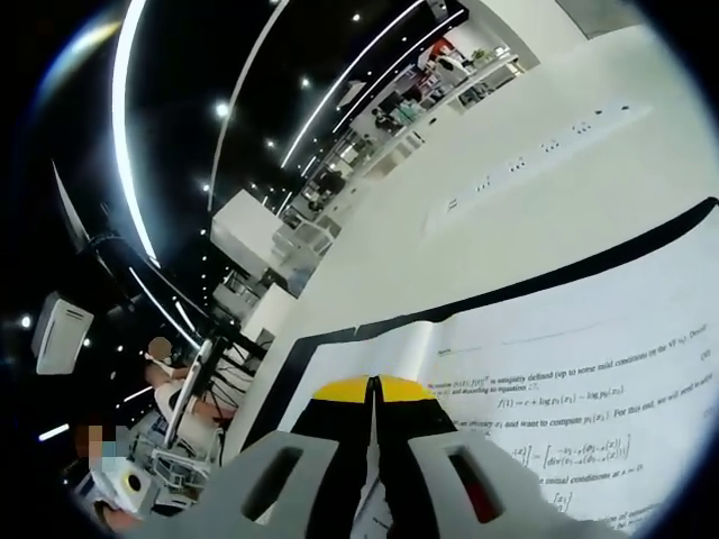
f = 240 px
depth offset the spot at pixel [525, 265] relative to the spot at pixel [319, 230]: -2.97 metres
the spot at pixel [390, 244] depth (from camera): 0.32 metres
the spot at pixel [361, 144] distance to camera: 4.40 metres
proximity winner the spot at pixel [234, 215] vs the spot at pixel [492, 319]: the spot at pixel [492, 319]
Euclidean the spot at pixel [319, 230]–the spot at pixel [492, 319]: 3.13 metres
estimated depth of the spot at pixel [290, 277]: 3.96 metres
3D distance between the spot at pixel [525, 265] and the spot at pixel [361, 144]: 5.07 metres
